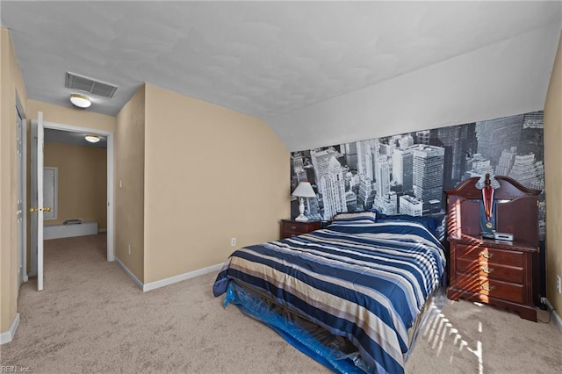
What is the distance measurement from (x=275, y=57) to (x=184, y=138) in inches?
64.4

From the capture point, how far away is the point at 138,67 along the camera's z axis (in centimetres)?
245

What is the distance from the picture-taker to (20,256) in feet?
9.69

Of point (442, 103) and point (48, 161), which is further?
point (48, 161)

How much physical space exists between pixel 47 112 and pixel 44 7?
8.03ft

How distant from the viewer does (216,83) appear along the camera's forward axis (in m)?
2.84

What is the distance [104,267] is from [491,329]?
15.4 feet

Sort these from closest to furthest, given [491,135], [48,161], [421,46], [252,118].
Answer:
[421,46] < [491,135] < [252,118] < [48,161]

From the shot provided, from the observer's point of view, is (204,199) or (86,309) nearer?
(86,309)

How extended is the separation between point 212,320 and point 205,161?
2081 mm

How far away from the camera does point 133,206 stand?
10.3ft

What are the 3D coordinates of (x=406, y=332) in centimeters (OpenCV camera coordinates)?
(74, 87, 142)

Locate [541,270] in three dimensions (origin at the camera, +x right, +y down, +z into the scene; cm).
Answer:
(262, 84, 240)

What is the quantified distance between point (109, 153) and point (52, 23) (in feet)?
8.33

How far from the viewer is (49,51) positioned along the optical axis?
218cm

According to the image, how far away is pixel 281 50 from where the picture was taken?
2.18 metres

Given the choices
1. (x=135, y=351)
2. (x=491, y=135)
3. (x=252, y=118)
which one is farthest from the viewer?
(x=252, y=118)

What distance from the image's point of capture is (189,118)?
3.24 meters

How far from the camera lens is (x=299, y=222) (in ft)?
13.4

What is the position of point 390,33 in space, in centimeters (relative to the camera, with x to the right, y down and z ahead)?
(88, -124, 194)

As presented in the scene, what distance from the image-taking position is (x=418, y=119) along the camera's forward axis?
10.1ft

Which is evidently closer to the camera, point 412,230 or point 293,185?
point 412,230

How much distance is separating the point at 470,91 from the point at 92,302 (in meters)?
4.55
